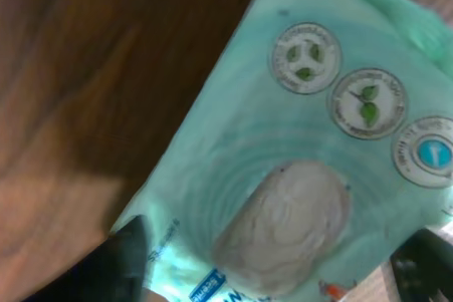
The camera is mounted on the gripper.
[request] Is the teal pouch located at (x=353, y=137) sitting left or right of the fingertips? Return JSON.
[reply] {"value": "right"}
